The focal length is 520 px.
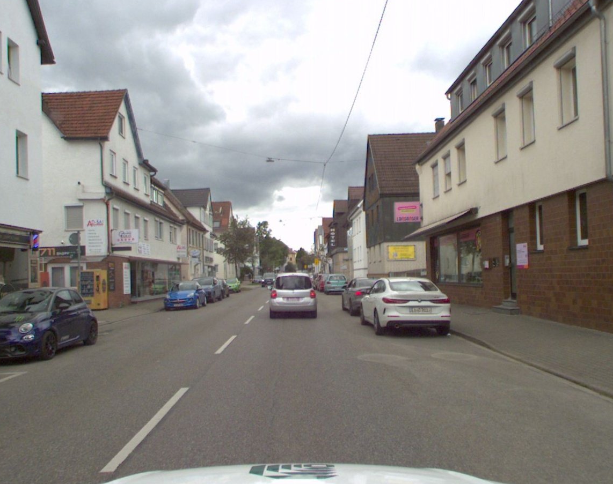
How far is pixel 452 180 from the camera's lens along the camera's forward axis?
2115cm

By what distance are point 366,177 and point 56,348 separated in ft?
118

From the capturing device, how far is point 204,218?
55.2 m

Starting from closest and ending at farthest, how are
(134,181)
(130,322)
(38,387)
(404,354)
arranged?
(38,387) < (404,354) < (130,322) < (134,181)

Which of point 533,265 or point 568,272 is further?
point 533,265

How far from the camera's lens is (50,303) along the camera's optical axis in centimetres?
1260

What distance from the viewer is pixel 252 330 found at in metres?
13.8

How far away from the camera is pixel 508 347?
408 inches

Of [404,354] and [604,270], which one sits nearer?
[404,354]

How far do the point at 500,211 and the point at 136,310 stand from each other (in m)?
17.5

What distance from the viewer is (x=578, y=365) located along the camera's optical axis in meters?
8.24

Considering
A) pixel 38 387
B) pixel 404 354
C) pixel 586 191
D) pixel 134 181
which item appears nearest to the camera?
pixel 38 387

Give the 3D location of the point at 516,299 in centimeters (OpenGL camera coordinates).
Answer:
(617, -172, -1559)

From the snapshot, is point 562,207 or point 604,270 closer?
point 604,270

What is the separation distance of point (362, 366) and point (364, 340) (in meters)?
3.17

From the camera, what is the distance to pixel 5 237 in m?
16.2

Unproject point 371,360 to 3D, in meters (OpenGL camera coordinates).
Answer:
(1.11, -2.06, -9.06)

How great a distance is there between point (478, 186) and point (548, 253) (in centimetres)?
510

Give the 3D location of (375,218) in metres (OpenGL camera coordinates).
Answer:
(5.25, 1.72, -40.69)

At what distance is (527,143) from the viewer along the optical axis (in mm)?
14444

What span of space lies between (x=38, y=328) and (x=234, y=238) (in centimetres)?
4569

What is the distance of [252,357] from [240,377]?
1.69 metres

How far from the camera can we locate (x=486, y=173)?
1747 centimetres
